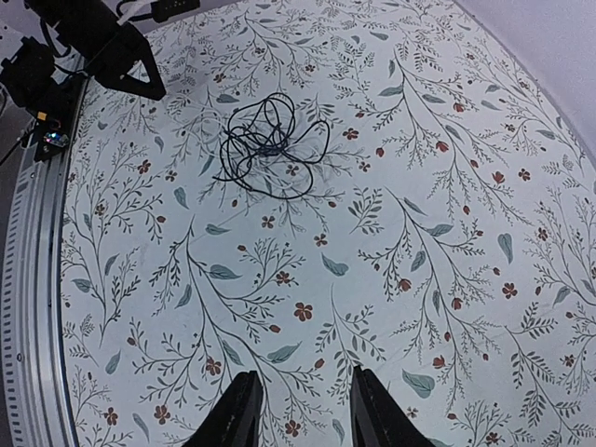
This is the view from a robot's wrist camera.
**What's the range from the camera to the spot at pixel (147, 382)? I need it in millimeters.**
254 mm

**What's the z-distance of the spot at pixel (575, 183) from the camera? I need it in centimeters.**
29.2 cm

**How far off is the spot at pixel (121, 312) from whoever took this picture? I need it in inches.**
11.1 in

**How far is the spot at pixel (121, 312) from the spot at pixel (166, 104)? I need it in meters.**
0.279 m

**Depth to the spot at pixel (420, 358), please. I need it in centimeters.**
24.4 cm

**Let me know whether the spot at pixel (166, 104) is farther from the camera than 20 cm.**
yes

